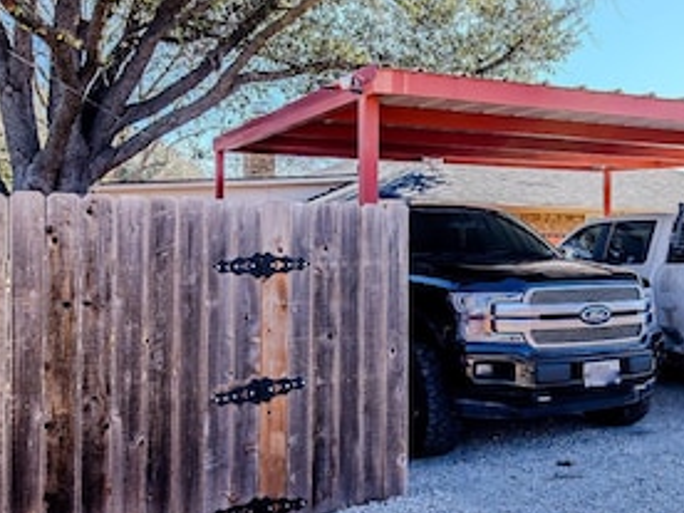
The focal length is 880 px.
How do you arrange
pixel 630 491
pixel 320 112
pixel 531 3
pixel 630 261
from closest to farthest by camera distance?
1. pixel 630 491
2. pixel 320 112
3. pixel 630 261
4. pixel 531 3

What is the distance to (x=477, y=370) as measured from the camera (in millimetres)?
6003

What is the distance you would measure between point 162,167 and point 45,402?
32.0m

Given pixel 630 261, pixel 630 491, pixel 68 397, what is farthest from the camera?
pixel 630 261

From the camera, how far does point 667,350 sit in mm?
8453

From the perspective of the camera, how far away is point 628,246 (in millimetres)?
8912

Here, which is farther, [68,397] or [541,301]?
[541,301]

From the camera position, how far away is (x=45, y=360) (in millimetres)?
4154

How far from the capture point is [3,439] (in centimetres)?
408

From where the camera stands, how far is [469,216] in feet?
24.8

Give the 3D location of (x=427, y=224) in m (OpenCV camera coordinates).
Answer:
(0.73, -0.27, 7.34)

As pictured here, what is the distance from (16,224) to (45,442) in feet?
3.21

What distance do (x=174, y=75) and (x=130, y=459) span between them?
11169mm

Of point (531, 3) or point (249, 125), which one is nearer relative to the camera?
point (249, 125)

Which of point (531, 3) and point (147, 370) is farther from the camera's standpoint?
point (531, 3)

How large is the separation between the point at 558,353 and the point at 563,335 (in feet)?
0.48

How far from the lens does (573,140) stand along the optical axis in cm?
965

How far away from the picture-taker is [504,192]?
1763cm

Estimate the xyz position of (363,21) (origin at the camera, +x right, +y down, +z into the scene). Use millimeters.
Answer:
(340, -3398, 12747)

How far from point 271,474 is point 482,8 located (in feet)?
28.5

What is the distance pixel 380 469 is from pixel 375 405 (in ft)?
1.21

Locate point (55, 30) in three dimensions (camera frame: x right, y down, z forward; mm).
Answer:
(-2876, -2317, 9513)

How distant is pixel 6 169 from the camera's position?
21.8 meters
